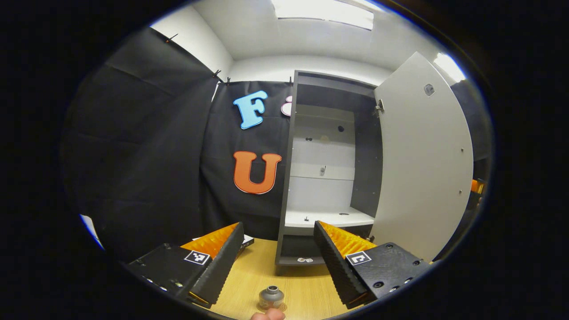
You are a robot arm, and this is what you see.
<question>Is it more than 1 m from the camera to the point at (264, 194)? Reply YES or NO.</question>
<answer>NO</answer>
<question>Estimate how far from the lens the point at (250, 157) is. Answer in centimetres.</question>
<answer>85.8</answer>
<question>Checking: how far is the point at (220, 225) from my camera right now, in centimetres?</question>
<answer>80.8</answer>
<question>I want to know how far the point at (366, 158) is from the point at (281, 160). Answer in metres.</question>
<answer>0.482</answer>
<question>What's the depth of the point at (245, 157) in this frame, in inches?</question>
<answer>33.8</answer>
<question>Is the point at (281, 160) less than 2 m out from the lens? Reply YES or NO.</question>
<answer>YES</answer>
